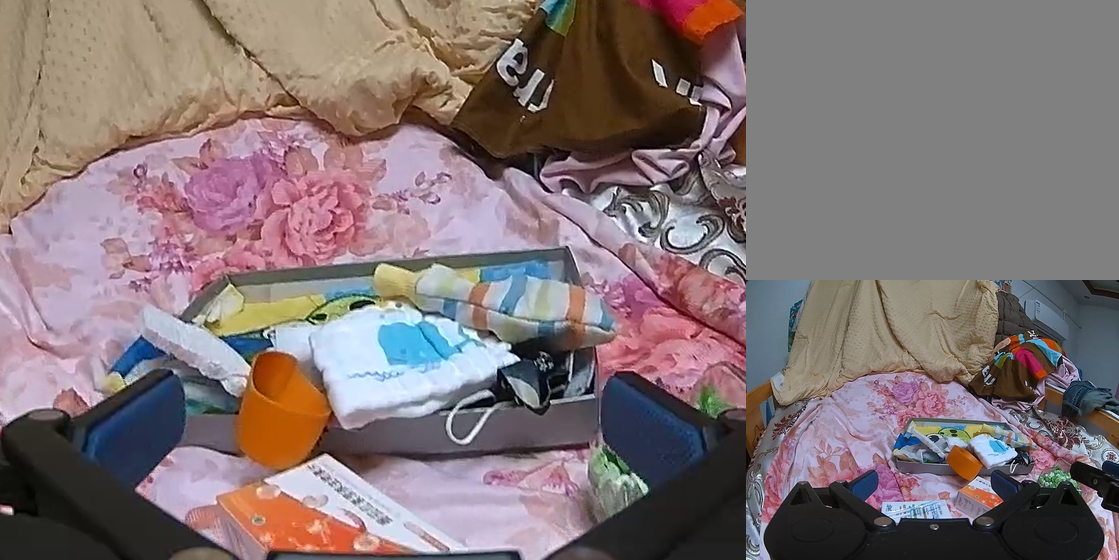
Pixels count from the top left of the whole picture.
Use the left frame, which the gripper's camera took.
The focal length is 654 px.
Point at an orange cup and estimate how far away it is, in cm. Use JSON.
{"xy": [280, 422], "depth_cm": 35.9}
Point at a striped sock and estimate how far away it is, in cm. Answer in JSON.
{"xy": [509, 303], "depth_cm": 41.0}
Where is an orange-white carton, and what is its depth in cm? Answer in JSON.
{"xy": [333, 514], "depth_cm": 31.2}
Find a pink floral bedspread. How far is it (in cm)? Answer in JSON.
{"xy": [52, 312], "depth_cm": 59.9}
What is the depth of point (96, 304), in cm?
61.9
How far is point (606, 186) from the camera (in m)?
0.688
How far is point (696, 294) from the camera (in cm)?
46.7
